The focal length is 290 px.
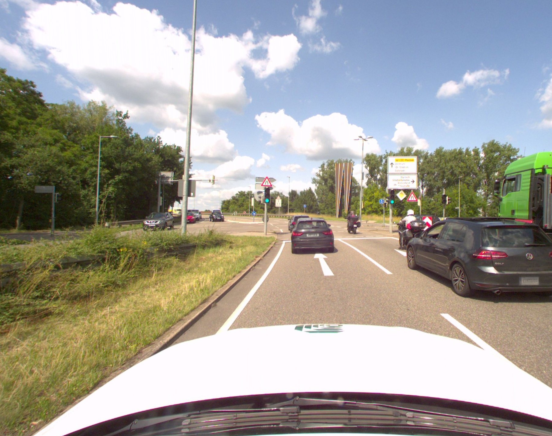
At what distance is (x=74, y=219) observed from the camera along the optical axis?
29.3 metres

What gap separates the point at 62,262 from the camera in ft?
17.1

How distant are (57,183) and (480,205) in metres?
85.3

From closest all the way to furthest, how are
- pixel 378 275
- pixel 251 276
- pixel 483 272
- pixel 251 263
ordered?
pixel 483 272, pixel 378 275, pixel 251 276, pixel 251 263

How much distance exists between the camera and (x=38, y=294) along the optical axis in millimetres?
4396

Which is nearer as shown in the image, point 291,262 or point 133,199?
point 291,262

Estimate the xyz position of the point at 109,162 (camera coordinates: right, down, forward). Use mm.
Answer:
(-16505, -5564, 32326)

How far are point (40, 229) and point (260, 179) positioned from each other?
1845 cm

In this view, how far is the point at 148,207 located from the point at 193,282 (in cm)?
4400

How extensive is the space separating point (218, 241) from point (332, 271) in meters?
6.66

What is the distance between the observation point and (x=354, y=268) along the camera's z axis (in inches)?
320

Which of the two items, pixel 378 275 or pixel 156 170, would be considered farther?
pixel 156 170

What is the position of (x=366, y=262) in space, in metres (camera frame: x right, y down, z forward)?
(2.87, 1.38, 8.98)

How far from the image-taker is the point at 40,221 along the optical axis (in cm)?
2655

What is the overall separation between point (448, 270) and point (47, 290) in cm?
680

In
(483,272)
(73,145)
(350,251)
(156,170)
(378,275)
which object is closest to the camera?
(483,272)

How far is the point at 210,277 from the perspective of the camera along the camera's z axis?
6951 millimetres

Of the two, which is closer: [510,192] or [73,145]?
[510,192]

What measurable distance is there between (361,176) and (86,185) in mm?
33762

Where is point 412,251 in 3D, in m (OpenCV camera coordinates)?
(3.78, 0.93, 7.71)

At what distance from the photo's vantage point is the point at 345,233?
71.0ft

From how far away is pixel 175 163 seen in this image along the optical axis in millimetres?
46274

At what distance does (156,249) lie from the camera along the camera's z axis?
8.25 m
